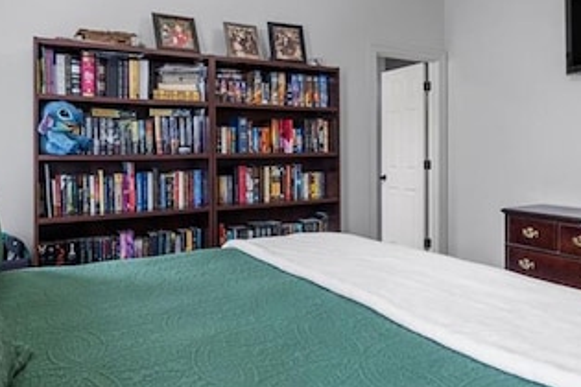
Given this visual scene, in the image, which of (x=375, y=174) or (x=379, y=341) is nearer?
(x=379, y=341)

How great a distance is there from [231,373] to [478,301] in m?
0.71

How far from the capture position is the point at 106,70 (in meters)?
3.07

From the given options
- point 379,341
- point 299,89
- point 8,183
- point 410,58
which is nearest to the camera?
point 379,341

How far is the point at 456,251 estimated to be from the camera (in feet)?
14.7

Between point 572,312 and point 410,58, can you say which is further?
point 410,58

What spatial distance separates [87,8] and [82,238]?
1369 mm

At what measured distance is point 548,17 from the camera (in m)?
3.57

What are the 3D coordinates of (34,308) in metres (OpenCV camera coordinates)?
(-0.68, 0.30, 1.51)

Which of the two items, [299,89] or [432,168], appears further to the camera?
[432,168]

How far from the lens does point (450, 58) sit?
4.43 m

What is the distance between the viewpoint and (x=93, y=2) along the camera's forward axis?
125 inches

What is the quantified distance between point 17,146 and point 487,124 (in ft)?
10.9

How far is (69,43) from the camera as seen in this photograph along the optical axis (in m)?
2.89

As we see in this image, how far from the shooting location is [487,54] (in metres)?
4.07

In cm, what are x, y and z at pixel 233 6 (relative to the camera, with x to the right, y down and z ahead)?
(-38, -132, 357)

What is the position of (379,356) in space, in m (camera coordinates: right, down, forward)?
(0.19, 0.34, 1.10)

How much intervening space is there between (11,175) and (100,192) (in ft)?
1.56

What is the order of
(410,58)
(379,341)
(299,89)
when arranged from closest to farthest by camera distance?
(379,341) < (299,89) < (410,58)

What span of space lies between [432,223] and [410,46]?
1.59 metres

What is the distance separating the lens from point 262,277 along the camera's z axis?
1.80 m

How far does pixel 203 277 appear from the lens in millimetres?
1825

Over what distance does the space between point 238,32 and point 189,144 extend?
870 mm
